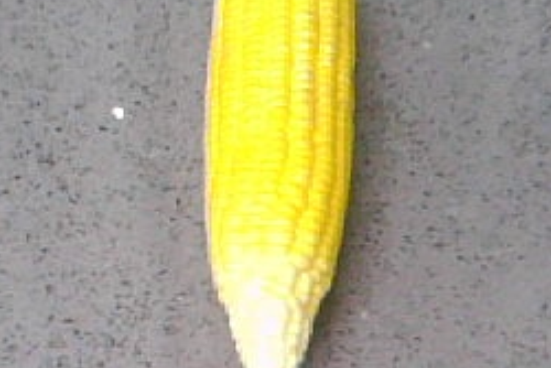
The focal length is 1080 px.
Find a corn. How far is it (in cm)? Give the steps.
Pixel: (285, 5)
Edge pixels: (205, 147), (350, 152)
Span in the image = √((350 − 205)² + (152 − 147)²) = 145 px
True span ≈ 4.5 cm
Distance = focal length × true span ÷ span in the image = 1080 × 4.5 ÷ 145 = 33.5 cm
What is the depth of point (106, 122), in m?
0.387
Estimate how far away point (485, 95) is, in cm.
39.3
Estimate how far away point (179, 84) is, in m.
0.397
